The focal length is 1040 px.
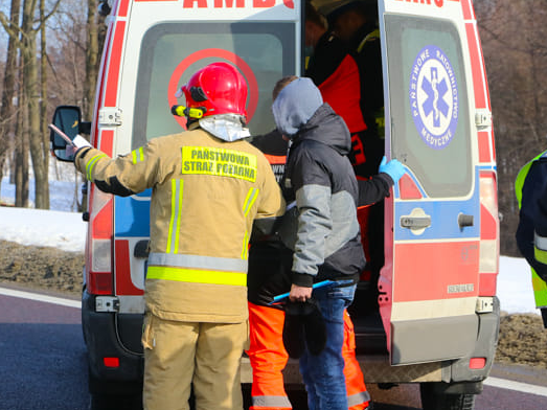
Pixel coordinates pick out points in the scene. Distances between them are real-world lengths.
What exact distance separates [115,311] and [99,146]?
816mm

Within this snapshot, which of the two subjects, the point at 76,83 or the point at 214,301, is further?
the point at 76,83

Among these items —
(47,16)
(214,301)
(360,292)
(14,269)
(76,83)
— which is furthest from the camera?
(76,83)

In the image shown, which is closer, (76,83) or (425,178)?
(425,178)

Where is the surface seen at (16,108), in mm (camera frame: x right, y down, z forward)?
(-8966, -3371, 36072)

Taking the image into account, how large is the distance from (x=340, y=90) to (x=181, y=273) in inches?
75.6

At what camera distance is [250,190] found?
477cm

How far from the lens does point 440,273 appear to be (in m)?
5.17

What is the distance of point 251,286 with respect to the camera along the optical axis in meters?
5.09

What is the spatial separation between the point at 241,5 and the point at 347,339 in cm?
176

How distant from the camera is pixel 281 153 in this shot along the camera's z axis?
17.7 feet

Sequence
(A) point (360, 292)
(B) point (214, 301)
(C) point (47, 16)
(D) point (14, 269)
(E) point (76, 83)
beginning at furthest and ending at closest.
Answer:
(E) point (76, 83) → (C) point (47, 16) → (D) point (14, 269) → (A) point (360, 292) → (B) point (214, 301)

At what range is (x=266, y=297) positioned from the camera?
198 inches

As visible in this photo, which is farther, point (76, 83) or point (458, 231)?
point (76, 83)

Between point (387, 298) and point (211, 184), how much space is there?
1.06 meters

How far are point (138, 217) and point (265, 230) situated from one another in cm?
65

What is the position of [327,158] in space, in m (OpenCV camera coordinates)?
(0.25, -0.22, 4.85)

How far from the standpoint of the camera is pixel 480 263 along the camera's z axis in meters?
5.35

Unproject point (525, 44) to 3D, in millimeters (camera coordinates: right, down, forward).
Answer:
(7726, -4921, 31718)

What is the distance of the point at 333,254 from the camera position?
16.2ft

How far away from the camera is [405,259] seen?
198 inches

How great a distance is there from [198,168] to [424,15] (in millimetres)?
1510

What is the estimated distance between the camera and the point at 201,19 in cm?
523
